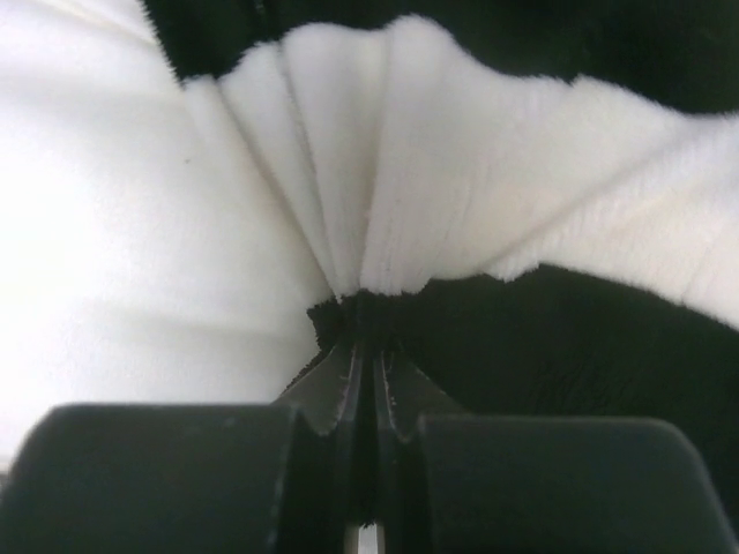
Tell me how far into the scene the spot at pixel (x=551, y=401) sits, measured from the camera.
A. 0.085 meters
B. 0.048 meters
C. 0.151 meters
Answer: C
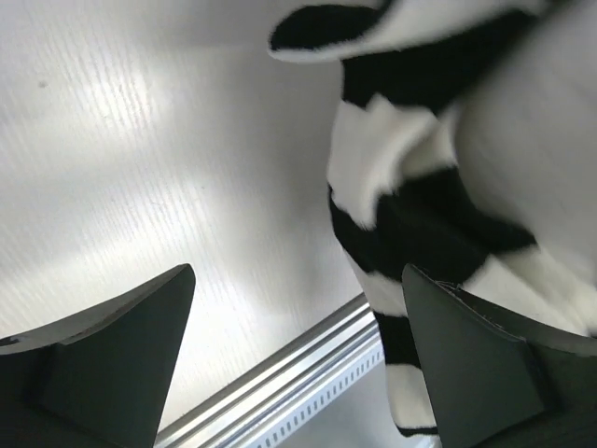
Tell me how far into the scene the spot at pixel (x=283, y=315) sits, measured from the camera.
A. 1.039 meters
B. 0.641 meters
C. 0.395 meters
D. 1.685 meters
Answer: C
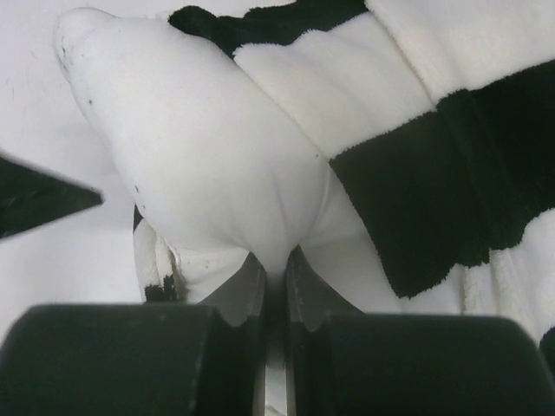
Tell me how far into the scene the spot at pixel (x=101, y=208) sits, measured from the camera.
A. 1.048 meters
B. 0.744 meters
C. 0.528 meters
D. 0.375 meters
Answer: C
